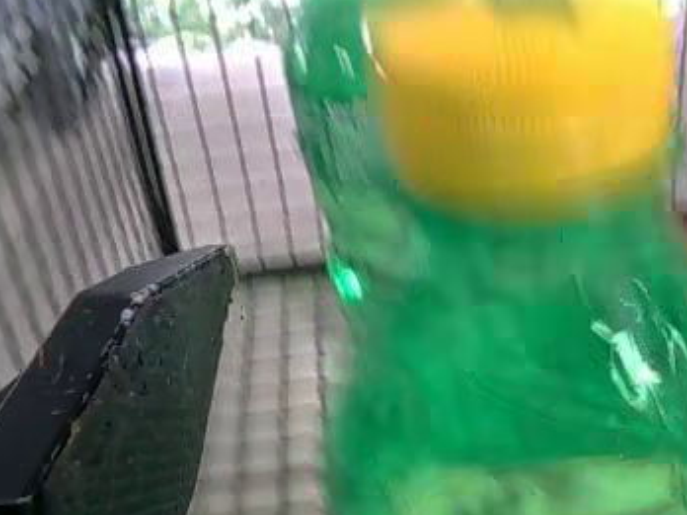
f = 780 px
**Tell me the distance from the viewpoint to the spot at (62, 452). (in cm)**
6.5 centimeters.

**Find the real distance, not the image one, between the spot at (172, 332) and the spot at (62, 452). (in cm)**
2.2 centimeters.

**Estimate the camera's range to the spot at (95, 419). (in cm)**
6.9 centimeters.

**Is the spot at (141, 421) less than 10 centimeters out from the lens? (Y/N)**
Y.

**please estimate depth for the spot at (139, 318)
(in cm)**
7.7 centimeters.

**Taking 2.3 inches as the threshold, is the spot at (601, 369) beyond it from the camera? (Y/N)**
Y.

